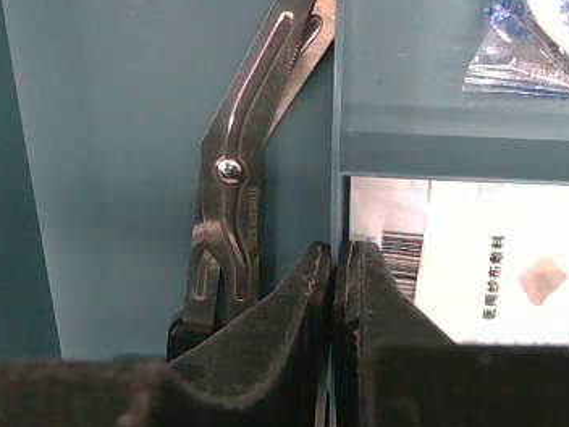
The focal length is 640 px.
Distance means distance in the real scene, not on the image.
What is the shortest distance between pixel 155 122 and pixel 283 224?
37mm

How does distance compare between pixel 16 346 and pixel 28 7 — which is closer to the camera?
pixel 28 7

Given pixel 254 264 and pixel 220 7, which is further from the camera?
pixel 254 264

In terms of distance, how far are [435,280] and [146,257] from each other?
71 millimetres

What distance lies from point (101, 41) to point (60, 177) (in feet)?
0.11

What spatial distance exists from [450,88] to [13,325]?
0.11 metres

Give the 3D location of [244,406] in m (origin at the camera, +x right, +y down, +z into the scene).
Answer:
(-0.003, 0.016, 0.053)

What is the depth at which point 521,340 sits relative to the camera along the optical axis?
0.514 ft

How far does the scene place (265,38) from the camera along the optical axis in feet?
0.42

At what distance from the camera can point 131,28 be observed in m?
0.14

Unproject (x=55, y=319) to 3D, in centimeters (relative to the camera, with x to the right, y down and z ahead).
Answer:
(-5.8, 2.7, 17.3)

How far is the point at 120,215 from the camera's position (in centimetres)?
15.7

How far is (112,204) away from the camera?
0.16 metres

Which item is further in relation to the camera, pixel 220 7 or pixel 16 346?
pixel 16 346

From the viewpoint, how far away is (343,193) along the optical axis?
138 mm

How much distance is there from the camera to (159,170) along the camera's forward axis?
0.496 feet

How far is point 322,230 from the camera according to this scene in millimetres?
153

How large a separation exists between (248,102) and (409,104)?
34mm

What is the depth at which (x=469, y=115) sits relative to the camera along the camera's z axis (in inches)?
5.22

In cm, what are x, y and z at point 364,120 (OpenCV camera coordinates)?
(1.7, -2.0, 13.7)
